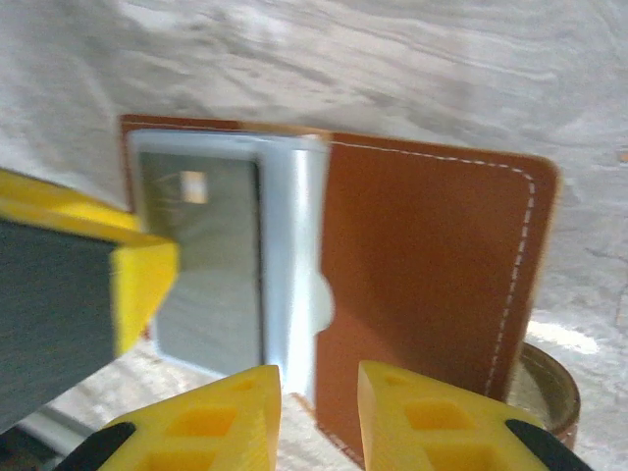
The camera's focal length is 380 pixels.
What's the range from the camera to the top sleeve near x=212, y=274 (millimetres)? about 139 mm
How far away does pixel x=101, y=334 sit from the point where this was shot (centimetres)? about 11.0 cm
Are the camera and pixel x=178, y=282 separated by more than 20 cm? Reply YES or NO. NO
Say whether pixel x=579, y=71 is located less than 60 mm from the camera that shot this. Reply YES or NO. NO
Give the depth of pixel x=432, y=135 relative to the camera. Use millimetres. about 110 mm
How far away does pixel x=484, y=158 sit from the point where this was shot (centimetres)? about 9.1 cm
